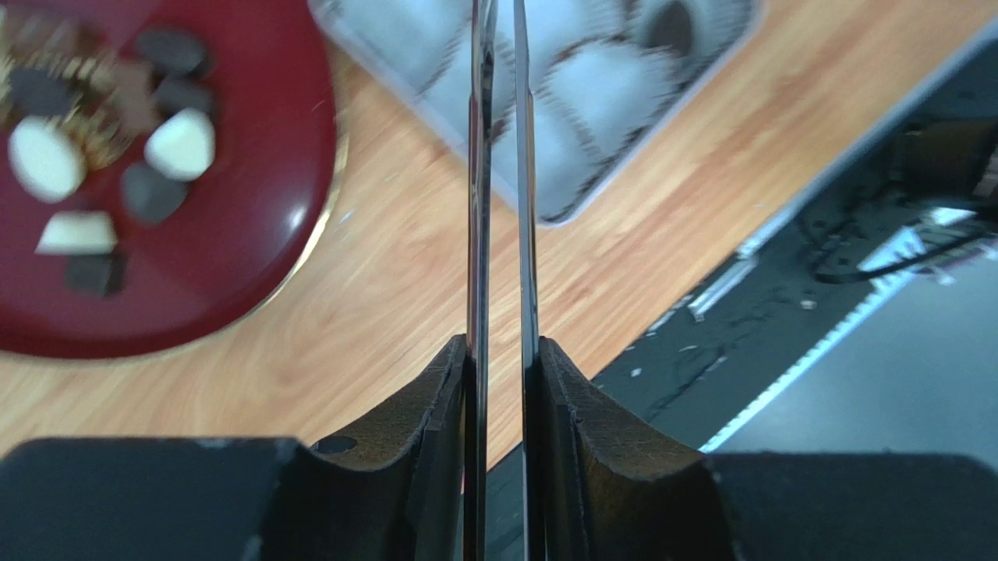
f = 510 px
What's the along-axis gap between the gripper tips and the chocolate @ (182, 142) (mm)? 156 millimetres.
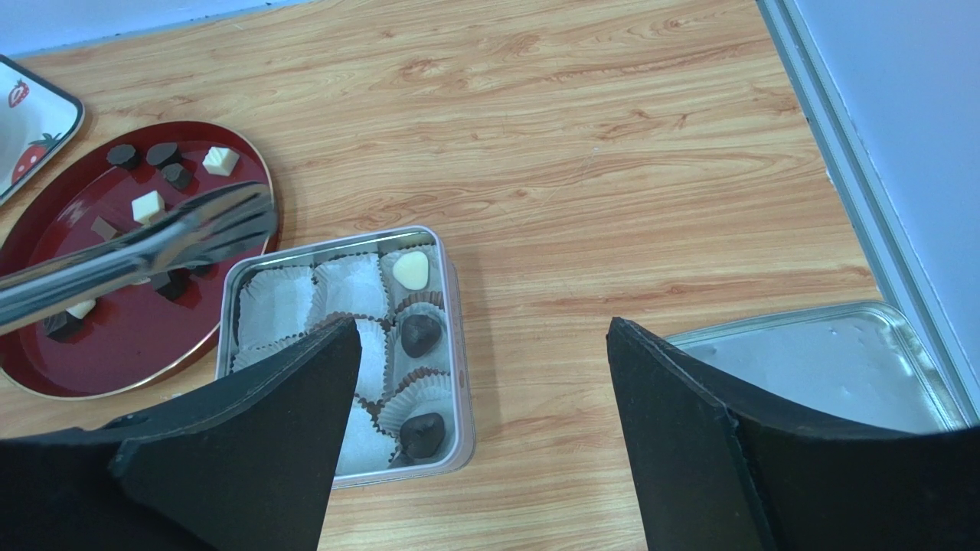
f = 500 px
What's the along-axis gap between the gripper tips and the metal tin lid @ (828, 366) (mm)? 92 millimetres.
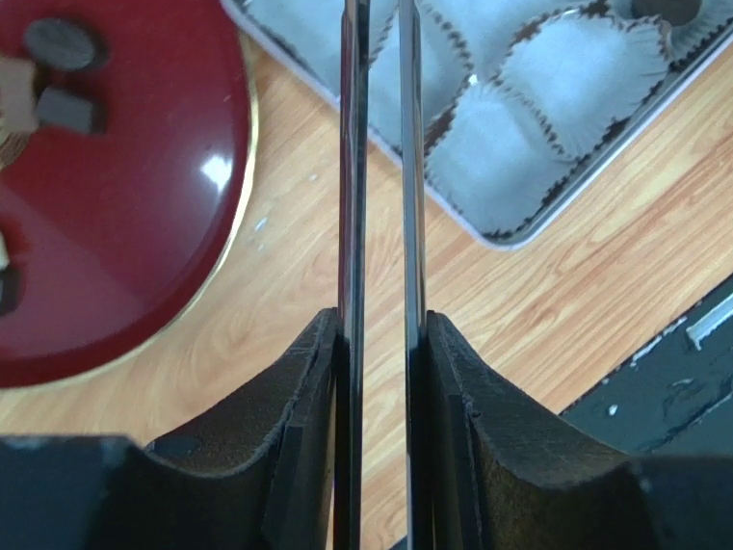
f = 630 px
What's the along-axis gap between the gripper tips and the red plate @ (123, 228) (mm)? 142 millimetres.
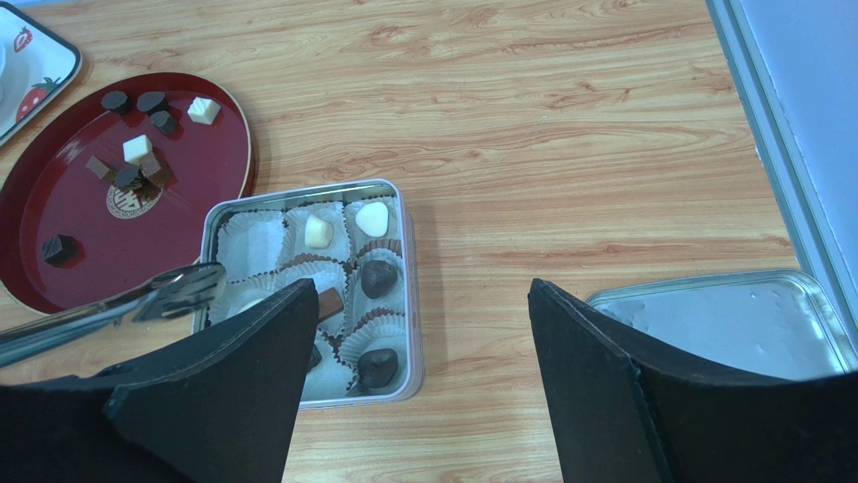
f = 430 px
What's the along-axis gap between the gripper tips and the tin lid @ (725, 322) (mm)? 87 millimetres.
